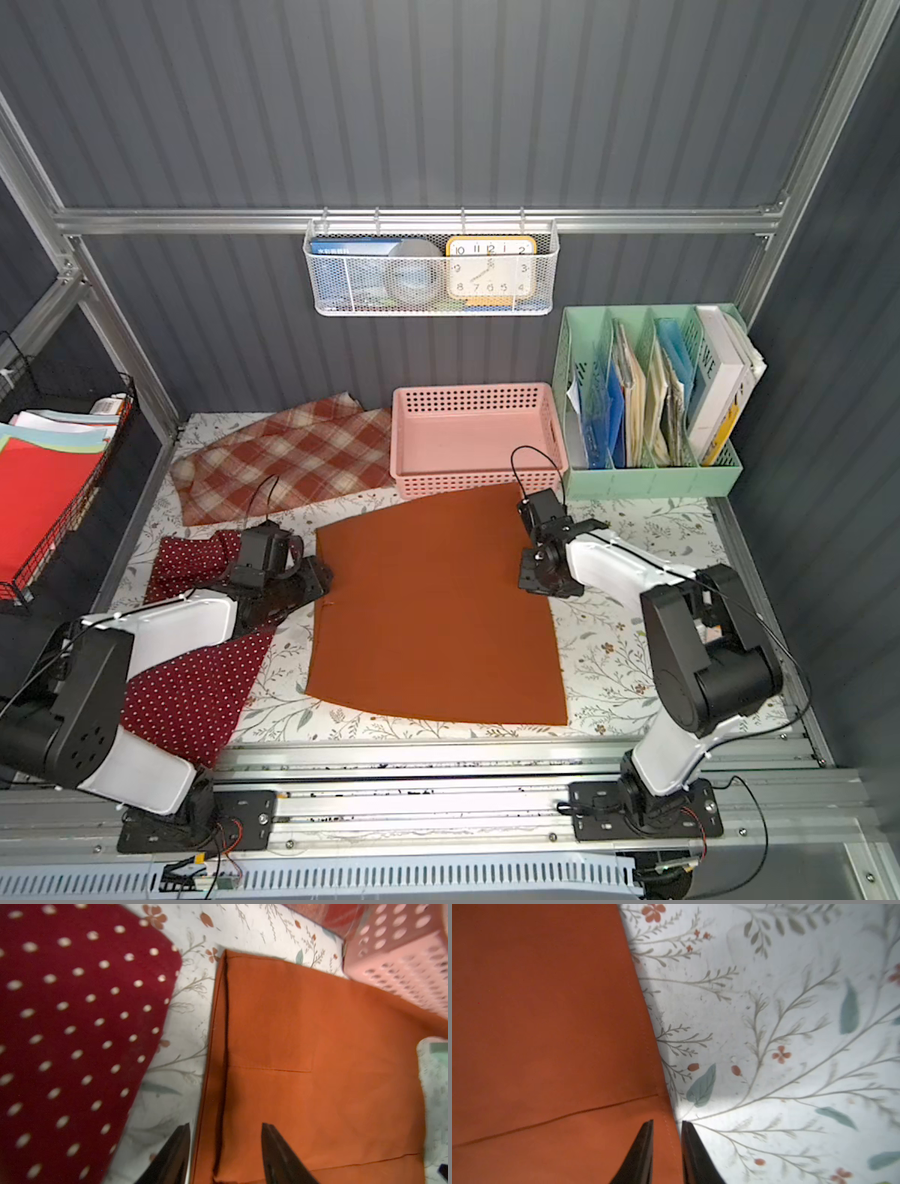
[request] Am I right that point (223, 1095) is closer to the camera than point (305, 953), or not?
[reply] Yes
[request] What's the z-distance of the tabletop at (184, 1039) from the camera? Answer in inches.
[reply] 4.4
[request] closest to cam between point (181, 984) and point (268, 1006)?
[reply] point (181, 984)
[request] Point (408, 1044) is how far from the camera? Answer in inches.
[reply] 9.0
[request] Please compare point (86, 1130) and point (142, 1154) and say which is nearer to the camera.
[reply] point (86, 1130)
[request] how far between the tabletop at (184, 1039) and point (305, 953)
Answer in inches.
[reply] 6.4
